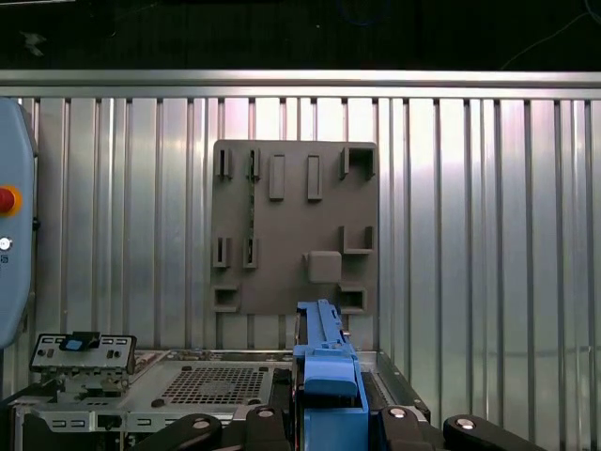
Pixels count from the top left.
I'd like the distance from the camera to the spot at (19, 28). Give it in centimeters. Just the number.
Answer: 129.9
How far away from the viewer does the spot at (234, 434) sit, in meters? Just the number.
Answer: 0.103
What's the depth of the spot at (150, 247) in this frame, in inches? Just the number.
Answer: 18.5
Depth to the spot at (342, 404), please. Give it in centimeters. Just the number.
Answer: 12.3
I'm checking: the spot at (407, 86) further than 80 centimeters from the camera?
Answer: no
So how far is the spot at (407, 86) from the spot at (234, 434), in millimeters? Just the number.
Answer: 476
